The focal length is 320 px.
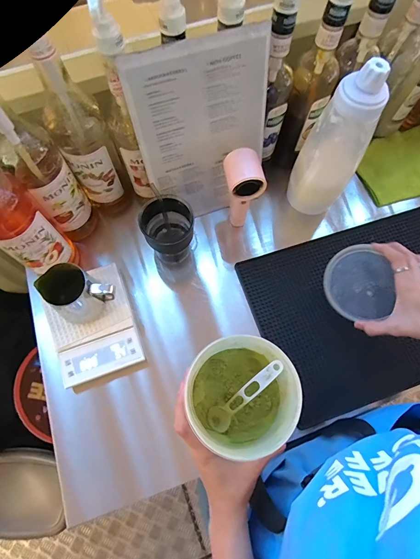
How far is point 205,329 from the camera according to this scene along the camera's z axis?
122.1 centimetres

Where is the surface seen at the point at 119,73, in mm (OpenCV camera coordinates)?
(-110, -252, 392)

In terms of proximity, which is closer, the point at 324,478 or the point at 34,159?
the point at 324,478

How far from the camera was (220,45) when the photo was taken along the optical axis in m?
0.402

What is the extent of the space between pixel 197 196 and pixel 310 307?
0.984 ft

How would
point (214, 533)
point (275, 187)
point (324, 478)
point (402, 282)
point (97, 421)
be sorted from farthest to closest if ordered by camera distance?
point (97, 421) → point (275, 187) → point (402, 282) → point (214, 533) → point (324, 478)

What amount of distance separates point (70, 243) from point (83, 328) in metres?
0.154

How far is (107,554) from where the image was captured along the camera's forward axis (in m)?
1.080

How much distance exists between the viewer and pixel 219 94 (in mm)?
452

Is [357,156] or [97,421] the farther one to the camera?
[97,421]

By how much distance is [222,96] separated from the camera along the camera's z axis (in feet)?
1.496

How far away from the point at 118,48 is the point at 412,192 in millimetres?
597

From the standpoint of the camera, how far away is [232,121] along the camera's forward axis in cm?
49.4

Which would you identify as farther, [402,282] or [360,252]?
[360,252]

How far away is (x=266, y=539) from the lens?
1.241ft

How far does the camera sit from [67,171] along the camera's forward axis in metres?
0.496

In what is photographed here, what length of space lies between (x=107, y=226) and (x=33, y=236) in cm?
24.7

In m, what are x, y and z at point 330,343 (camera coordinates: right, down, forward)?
(0.230, 0.122, 0.614)

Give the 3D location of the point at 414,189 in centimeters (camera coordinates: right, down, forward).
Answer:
(41.8, -18.5, 65.6)

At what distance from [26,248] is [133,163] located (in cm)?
20.9

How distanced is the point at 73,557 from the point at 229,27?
1.487 meters

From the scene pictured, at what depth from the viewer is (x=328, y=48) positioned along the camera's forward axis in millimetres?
460

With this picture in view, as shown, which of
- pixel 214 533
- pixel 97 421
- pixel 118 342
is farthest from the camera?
pixel 97 421
